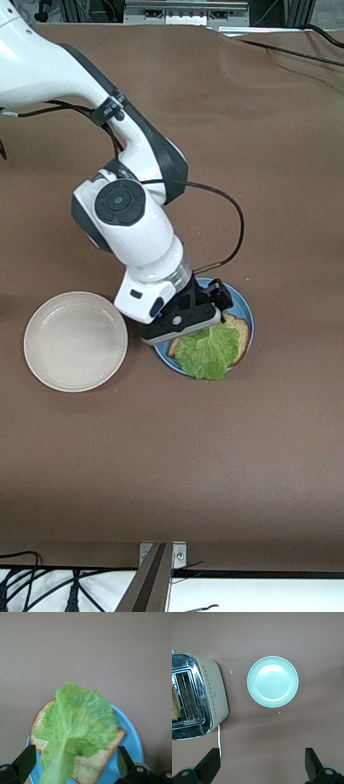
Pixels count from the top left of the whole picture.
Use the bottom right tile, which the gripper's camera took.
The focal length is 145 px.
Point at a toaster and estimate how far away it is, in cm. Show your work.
Position in the image: (207, 691)
Opposite edges: (181, 652), (198, 737)
Span in the image = sqrt((198 - 181)**2 + (737 - 652)**2) = 87 px
Actual span ~ 24.6 cm
Depth = focal length * actual span / span in the image = 145 * 24.6 / 87 = 41.0 cm
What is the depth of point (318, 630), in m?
0.555
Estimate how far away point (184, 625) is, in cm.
55.3
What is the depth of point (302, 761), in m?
0.633
